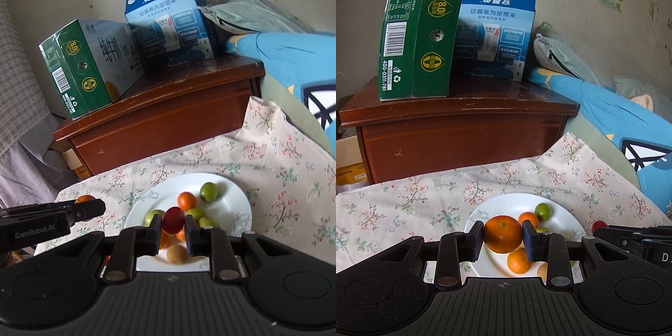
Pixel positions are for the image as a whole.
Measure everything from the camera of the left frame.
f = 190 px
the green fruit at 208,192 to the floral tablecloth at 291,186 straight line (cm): 14.3
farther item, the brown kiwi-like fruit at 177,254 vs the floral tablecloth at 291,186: floral tablecloth
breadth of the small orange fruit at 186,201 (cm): 3.1
